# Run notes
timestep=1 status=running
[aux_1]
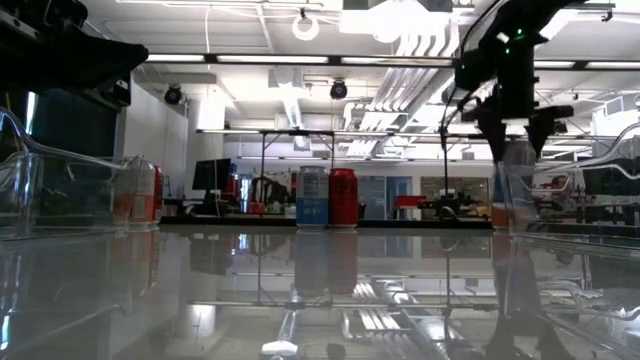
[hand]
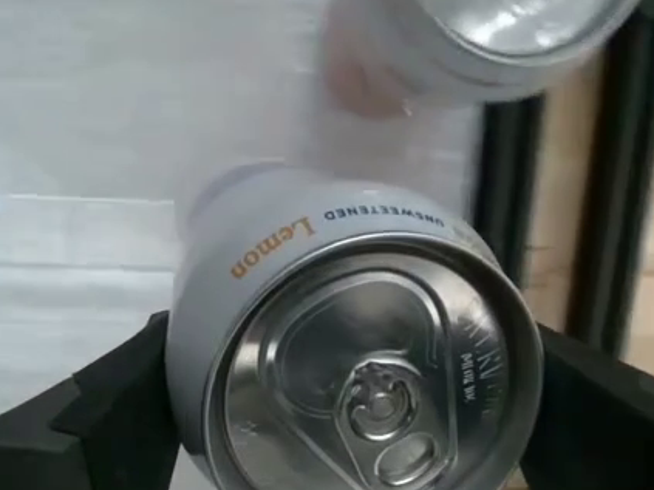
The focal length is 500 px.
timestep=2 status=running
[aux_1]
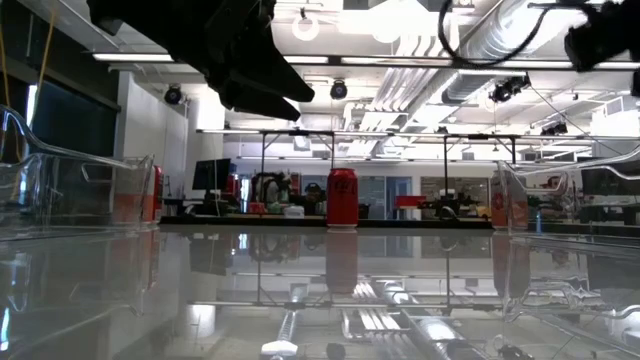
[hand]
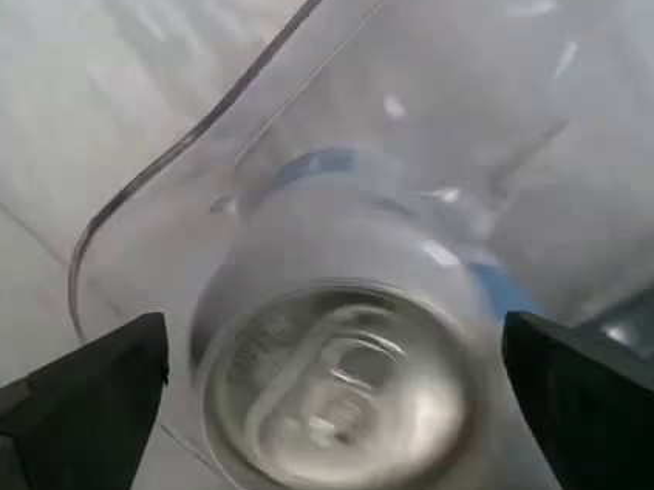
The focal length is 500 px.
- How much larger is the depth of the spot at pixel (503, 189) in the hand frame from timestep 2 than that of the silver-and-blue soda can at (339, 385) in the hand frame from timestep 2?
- 0.109m.
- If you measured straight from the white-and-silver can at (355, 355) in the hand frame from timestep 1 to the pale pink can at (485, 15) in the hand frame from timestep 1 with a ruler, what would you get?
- They're about 0.097m apart.
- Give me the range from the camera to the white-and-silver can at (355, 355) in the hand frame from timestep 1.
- I'd estimate 0.076m.
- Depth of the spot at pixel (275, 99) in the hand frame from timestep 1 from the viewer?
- 0.236m, roughly.
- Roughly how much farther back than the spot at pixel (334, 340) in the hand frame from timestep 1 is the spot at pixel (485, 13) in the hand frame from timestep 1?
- About 0.053m.
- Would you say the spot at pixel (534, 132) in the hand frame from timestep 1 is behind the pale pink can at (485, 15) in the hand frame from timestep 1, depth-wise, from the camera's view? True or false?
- True.
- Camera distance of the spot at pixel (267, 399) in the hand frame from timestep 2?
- Looks like 0.111m.
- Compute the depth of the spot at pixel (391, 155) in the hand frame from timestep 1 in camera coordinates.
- It's 0.249m away.
